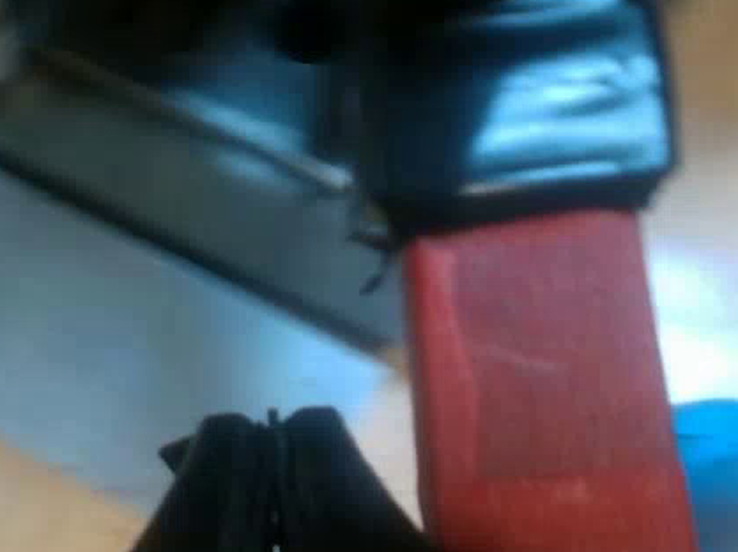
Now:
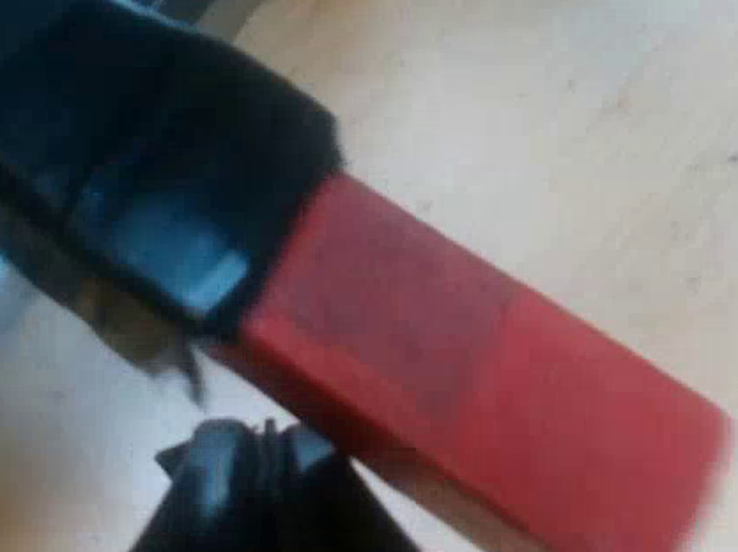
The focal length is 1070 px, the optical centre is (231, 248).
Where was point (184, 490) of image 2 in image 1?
on the gripper
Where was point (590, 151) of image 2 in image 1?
out of view
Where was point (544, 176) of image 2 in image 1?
out of view
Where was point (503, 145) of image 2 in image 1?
out of view
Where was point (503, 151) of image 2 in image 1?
out of view
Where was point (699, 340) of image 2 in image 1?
out of view
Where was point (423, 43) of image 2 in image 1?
out of view
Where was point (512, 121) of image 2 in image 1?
out of view
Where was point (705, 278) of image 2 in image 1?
out of view
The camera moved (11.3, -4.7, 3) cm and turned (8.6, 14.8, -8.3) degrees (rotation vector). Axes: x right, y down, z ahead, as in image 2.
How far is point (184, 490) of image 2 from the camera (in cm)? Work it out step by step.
Match in image 1: it moves with the camera, so can't triangulate
Depth by eye ~ 9.7 cm
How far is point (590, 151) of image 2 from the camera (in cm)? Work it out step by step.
Match in image 1: out of view, so can't triangulate
Depth by eye ~ 29.4 cm
